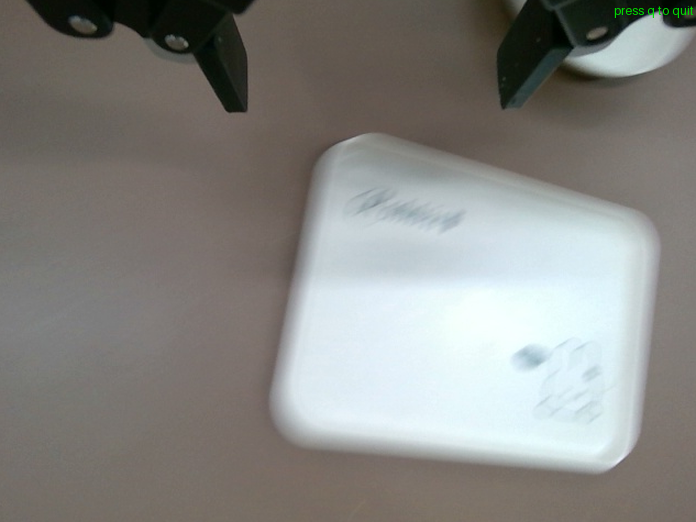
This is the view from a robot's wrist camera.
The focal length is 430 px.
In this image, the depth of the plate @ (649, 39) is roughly 37 centimeters.
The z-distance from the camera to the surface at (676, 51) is 38 centimeters.
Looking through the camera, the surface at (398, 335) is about 32 centimeters away.
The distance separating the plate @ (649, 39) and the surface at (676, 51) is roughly 4 centimeters.
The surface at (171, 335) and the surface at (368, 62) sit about 25 centimeters from each other.
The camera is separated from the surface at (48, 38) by 28 centimeters.
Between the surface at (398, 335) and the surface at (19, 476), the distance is 26 centimeters.
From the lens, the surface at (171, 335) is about 28 centimeters away.
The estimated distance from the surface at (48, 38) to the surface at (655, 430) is 56 centimeters.
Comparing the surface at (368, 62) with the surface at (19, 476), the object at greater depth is the surface at (368, 62).
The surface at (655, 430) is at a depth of 38 centimeters.
